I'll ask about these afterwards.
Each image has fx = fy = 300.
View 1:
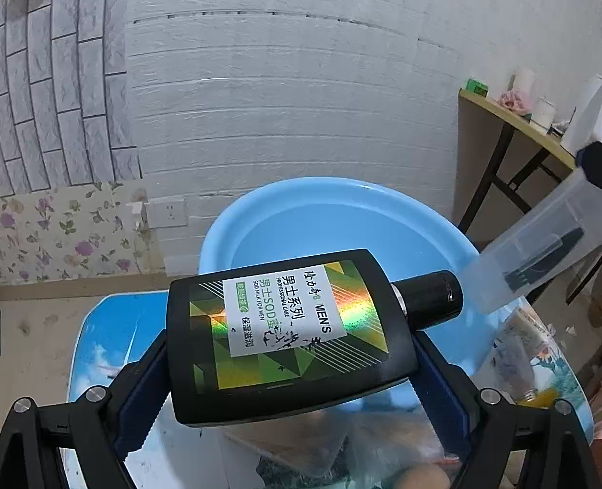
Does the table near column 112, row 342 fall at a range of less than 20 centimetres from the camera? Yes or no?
no

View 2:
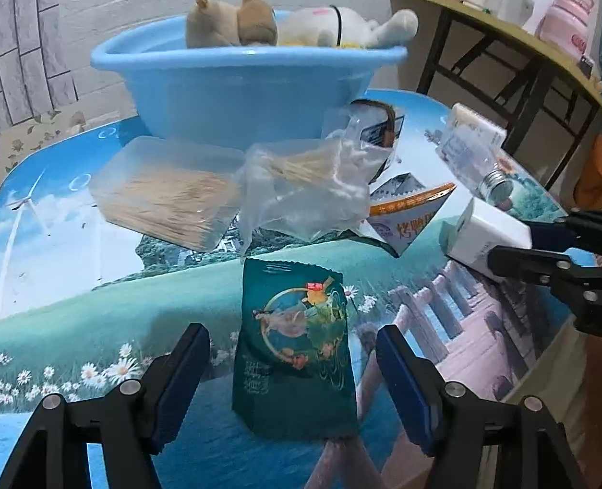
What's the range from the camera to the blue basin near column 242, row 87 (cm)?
13.9

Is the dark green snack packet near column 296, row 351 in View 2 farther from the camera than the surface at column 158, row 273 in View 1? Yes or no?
no

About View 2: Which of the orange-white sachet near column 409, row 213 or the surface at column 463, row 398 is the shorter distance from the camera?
surface at column 463, row 398

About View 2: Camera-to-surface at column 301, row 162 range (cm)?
14.4

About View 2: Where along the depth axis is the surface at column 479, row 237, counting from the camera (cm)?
15.1

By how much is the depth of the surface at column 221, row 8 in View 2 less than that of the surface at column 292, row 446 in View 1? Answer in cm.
8.0

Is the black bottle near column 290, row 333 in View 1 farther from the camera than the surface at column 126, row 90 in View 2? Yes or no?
no

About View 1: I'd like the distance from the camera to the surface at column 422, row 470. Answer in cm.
15.0

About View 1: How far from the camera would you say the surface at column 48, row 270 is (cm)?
75.0

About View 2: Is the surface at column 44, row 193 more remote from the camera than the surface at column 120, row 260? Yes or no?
yes

